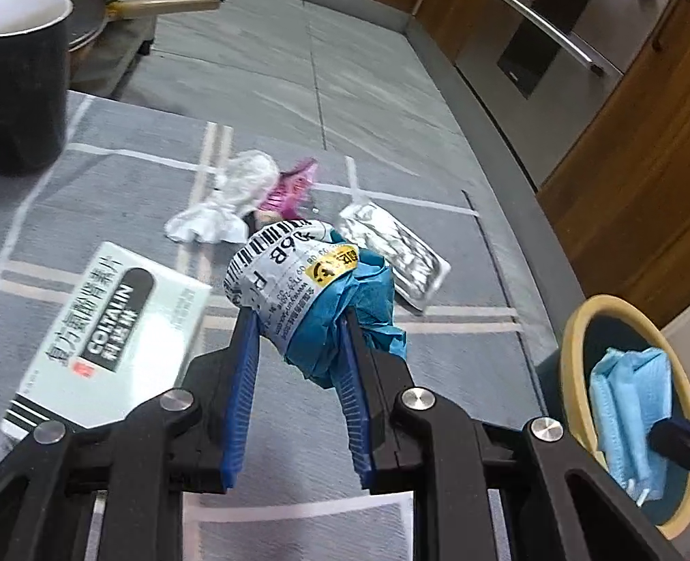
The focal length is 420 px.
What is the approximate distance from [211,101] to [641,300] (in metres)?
0.861

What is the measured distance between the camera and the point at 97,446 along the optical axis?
0.226 ft

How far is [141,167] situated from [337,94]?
77.4cm

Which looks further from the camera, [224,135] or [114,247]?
[224,135]

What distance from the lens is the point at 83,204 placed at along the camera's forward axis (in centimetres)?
23.6

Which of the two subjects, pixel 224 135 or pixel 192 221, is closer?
pixel 192 221

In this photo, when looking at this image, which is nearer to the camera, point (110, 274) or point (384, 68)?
point (110, 274)

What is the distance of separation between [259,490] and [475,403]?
15.8 cm

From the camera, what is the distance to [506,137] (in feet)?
3.038

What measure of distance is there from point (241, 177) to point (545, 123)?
78.2 cm

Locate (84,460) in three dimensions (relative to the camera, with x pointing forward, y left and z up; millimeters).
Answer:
(65, 49, -37)

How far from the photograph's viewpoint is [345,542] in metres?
0.189

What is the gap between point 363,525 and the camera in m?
0.198

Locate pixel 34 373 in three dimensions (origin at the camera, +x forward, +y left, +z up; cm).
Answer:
(15.5, 14.3, -5.0)

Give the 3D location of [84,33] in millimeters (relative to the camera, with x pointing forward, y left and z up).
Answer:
(357, 303, 283)

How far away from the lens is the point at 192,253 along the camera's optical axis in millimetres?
257

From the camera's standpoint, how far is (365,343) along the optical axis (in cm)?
10.4

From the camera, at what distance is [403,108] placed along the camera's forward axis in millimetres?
1042

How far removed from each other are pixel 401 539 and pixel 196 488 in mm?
178

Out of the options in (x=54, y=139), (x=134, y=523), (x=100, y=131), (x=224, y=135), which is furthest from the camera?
(x=224, y=135)

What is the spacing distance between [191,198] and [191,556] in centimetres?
23.2

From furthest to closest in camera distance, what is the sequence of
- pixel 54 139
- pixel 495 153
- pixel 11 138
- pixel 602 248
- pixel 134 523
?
pixel 495 153, pixel 602 248, pixel 54 139, pixel 11 138, pixel 134 523

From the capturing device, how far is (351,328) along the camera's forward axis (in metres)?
0.109
